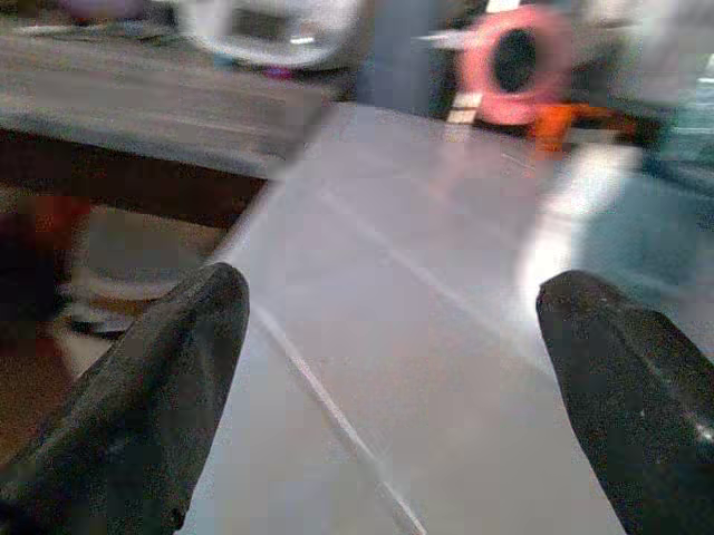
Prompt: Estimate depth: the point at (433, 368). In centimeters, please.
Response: Around 19.7 centimeters.

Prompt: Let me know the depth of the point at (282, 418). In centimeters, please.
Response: About 16.0 centimeters from the camera.

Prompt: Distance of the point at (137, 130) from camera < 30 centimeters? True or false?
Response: false

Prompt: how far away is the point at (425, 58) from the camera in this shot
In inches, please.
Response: Close to 34.2 inches.

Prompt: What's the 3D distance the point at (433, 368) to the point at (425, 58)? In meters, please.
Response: I'd say 0.809 meters.

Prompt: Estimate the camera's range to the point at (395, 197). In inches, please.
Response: Around 14.4 inches.

